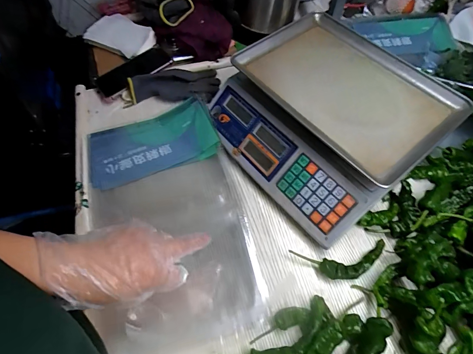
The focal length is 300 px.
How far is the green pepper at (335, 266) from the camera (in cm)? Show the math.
Endpoints: (289, 252), (383, 240)
Real size ≈ 14.1 cm
Size in the image = √((383 - 289)² + (252 - 240)²) = 95 px
Depth = focal length · real size / size in the image = 300 · 14.1 / 95 = 44.5 cm
